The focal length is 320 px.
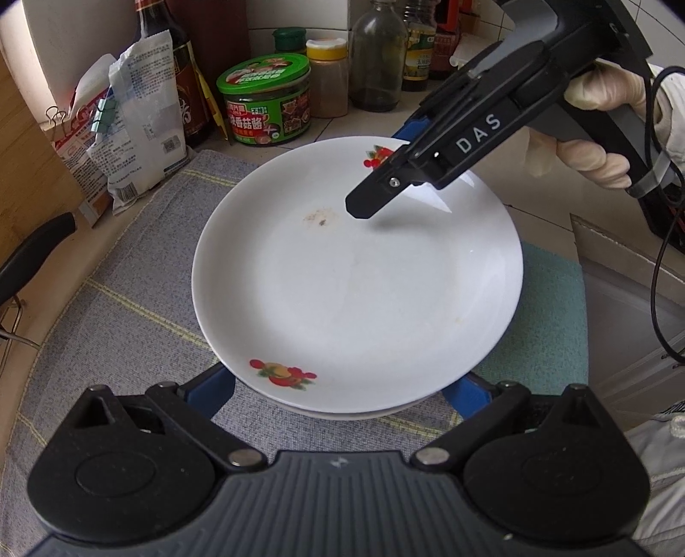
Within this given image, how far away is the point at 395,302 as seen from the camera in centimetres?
16.8

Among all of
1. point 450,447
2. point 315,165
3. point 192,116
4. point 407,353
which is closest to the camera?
point 450,447

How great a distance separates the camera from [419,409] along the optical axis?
182 mm

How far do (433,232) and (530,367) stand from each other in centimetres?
12.1

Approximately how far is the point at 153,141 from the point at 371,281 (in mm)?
260

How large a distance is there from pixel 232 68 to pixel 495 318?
14.55 inches

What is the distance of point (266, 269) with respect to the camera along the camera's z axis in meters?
0.185

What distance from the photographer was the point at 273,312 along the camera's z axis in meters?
0.171

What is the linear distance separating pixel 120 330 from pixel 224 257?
12.1 cm

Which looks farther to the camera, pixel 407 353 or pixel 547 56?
pixel 407 353

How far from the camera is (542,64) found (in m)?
0.082

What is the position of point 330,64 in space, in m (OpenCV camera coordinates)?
(-0.010, -0.253, 0.301)

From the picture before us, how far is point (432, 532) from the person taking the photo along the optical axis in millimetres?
39

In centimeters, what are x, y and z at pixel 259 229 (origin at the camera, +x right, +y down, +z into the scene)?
(-5.0, -3.6, 19.3)

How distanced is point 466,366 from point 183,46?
1.205 ft

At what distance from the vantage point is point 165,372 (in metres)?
0.191

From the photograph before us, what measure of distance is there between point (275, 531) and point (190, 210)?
285 millimetres

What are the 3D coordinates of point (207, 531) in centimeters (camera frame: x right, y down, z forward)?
(-2.2, 4.0, 3.8)

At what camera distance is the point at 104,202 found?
0.268 meters

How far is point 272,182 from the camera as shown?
19.5 centimetres

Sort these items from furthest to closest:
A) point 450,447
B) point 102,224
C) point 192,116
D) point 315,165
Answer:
point 192,116, point 102,224, point 315,165, point 450,447

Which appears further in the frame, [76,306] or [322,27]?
[322,27]

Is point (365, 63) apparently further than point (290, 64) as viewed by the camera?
Yes
